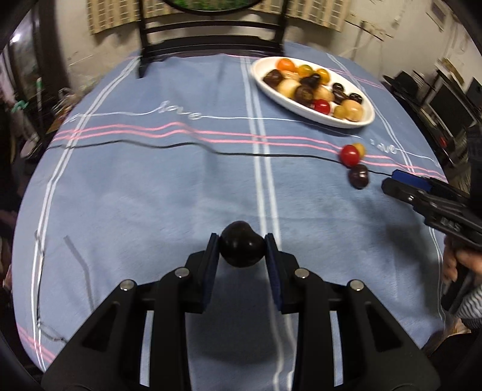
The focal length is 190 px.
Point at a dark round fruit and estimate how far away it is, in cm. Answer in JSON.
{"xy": [241, 246], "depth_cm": 10.8}
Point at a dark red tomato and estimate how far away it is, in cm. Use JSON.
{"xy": [348, 155], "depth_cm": 22.0}
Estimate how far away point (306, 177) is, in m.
0.217
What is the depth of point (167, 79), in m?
0.303
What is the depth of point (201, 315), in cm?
12.9
